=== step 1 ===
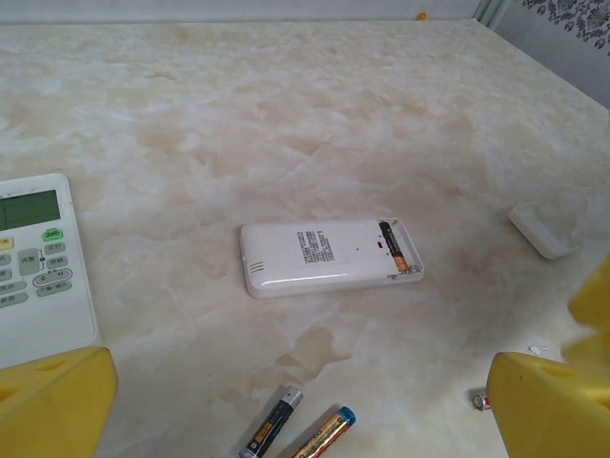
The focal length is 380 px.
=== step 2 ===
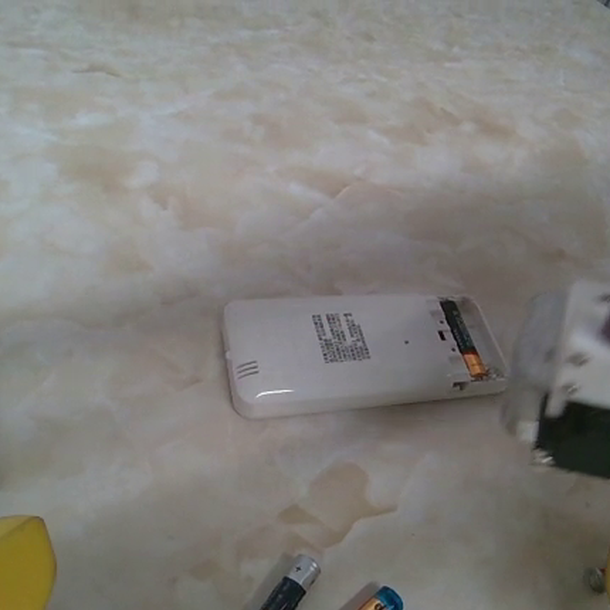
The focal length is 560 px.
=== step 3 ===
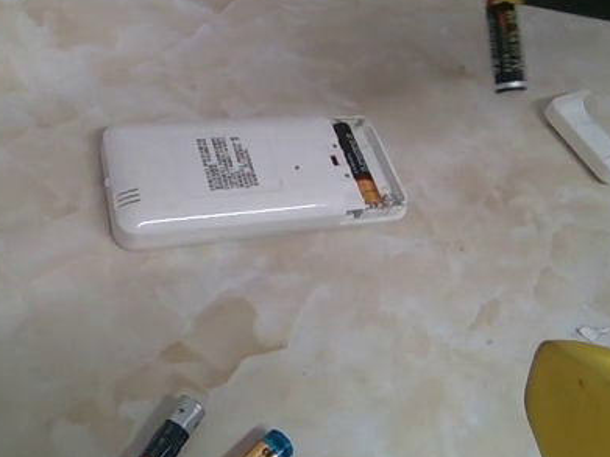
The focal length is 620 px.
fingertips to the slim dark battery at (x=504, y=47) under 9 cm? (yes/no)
No.
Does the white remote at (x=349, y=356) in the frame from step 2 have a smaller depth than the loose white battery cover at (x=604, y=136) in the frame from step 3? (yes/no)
Yes.
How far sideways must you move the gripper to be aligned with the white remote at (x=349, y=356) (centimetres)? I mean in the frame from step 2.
Right by 0.8 cm.
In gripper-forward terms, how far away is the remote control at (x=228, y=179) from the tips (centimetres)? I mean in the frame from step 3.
14.4 cm.
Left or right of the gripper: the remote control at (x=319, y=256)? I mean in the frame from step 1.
Right.
